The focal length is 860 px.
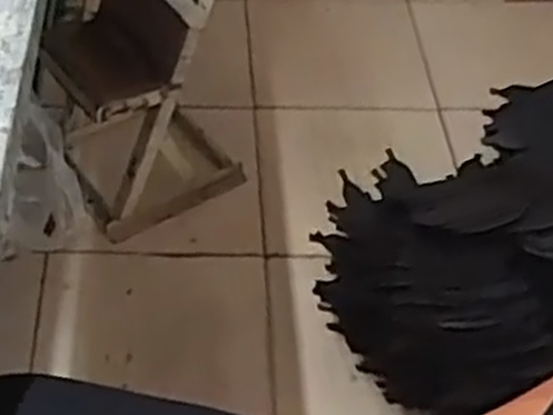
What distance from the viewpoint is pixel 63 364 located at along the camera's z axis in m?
1.426

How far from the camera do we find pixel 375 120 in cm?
197.1

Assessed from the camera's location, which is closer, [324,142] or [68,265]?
[68,265]

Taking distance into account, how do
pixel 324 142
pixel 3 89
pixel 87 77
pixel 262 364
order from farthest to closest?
pixel 324 142 → pixel 87 77 → pixel 262 364 → pixel 3 89

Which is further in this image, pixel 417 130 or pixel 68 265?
pixel 417 130

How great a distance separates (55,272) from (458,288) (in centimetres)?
69.0

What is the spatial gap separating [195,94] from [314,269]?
0.532 metres

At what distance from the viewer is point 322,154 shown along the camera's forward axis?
73.99 inches

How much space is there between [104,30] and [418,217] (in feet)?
2.253

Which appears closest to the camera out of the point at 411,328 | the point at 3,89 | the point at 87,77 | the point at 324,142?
the point at 3,89

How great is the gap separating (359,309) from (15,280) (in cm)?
55.4

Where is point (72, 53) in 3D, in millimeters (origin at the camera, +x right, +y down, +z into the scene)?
(-398, -300, 1644)

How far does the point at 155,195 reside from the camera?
161.7cm

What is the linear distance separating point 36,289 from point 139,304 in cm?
20.0

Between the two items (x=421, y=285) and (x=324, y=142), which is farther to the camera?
(x=324, y=142)

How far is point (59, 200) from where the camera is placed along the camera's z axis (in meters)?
1.168

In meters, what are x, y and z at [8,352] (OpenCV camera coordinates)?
(-0.433, 0.234, 1.380)

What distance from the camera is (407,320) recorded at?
1359mm

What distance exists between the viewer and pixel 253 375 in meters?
1.493

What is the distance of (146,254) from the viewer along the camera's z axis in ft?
5.340

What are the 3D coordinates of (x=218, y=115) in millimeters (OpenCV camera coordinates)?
(-127, -202, 1874)

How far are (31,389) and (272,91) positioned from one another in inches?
56.05

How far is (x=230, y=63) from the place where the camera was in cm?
199.5
